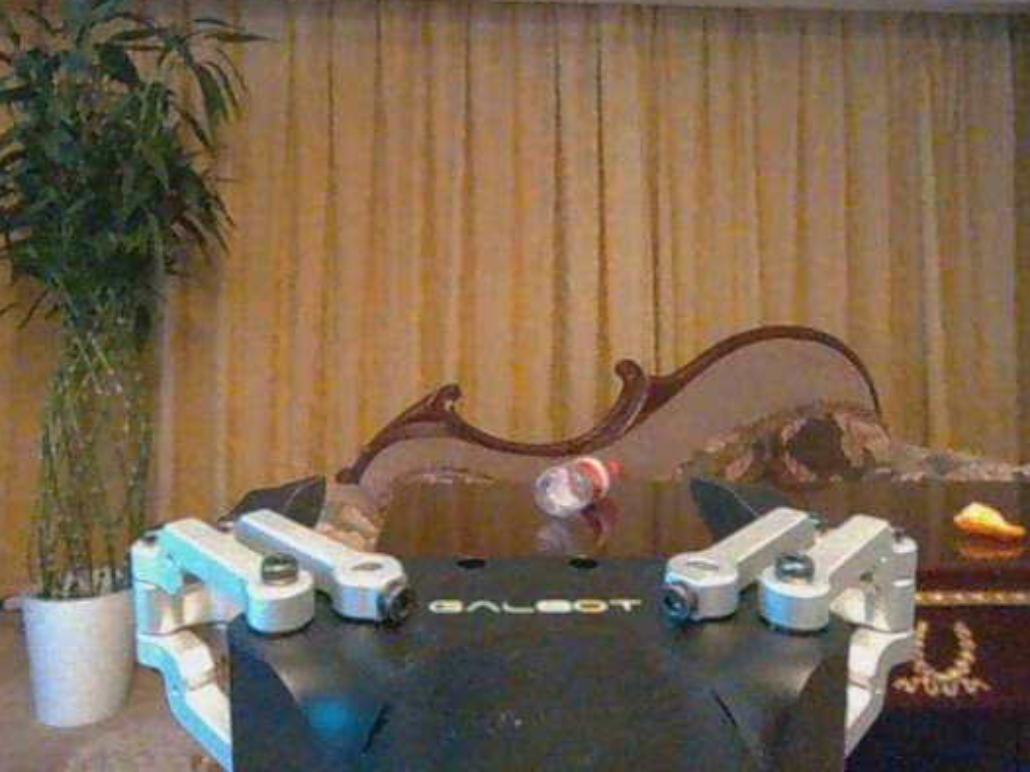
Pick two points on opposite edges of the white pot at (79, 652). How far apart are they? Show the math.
Real size: about 34.2 cm
Opposite edges: (77, 601), (84, 722)
Size in the image = sqrt((84 - 77)^2 + (722 - 601)^2) = 121 px
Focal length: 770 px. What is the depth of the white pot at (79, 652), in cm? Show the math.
Depth = focal length * real size / size in the image = 770 * 34.2 / 121 = 217.6 cm
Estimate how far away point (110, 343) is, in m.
2.213
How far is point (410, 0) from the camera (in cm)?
298.3
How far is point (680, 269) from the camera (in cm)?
300.3
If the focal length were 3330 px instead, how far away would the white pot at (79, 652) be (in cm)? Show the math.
Depth = focal length * real size / size in the image = 3330 * 34.2 / 121 = 941.2 cm
